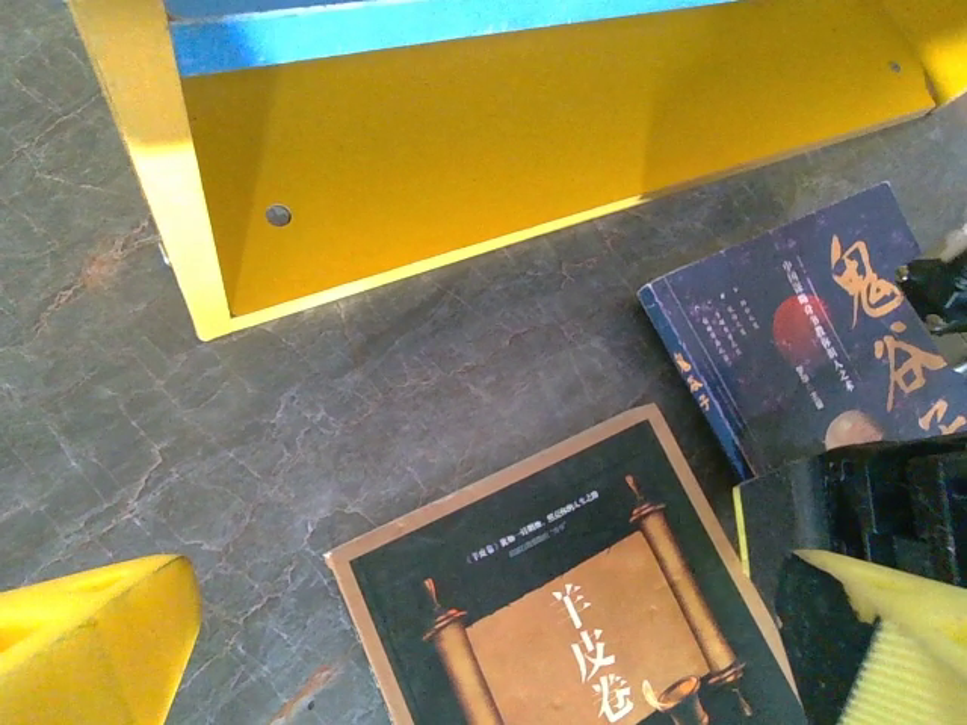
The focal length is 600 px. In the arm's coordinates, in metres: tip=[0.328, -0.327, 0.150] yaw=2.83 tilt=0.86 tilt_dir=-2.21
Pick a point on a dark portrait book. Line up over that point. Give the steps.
Dark portrait book: at (568, 589)
Going straight down, the gripper lands at: (365, 584)
Offset right in the picture ≈ 0.075 m
Offset up in the picture ≈ -0.002 m
Picture right, in the arm's axes = (cos(yaw), sin(yaw)) = (cos(2.83), sin(2.83)) = (-0.952, 0.307)
Picture up, in the arm's axes = (-sin(yaw), cos(yaw)) = (-0.307, -0.952)
Move = offset right * picture right + offset up * picture up = 0.075 * (-0.952, 0.307) + (-0.002) * (-0.307, -0.952) = (-0.071, 0.025) m
New position = tip + move = (0.328, -0.327) + (-0.071, 0.025) = (0.257, -0.302) m
Distance to move = sqrt((-0.071)^2 + 0.025^2) = 0.075 m
Already lined up (within 0.02 m)? 0.075 >= 0.02, so no
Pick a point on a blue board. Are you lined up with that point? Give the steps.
Blue board: at (219, 37)
Going straight down, the gripper lands at: (365, 584)
Offset right in the picture ≈ -0.050 m
Offset up in the picture ≈ 0.091 m
Picture right, in the arm's axes = (cos(yaw), sin(yaw)) = (cos(2.83), sin(2.83)) = (-0.952, 0.307)
Picture up, in the arm's axes = (-sin(yaw), cos(yaw)) = (-0.307, -0.952)
Move = offset right * picture right + offset up * picture up = -0.050 * (-0.952, 0.307) + 0.091 * (-0.307, -0.952) = (0.020, -0.102) m
New position = tip + move = (0.328, -0.327) + (0.020, -0.102) = (0.348, -0.429) m
Distance to move = sqrt(0.020^2 + (-0.102)^2) = 0.104 m
Lined up (within 0.02 m)? 0.104 >= 0.02, so no
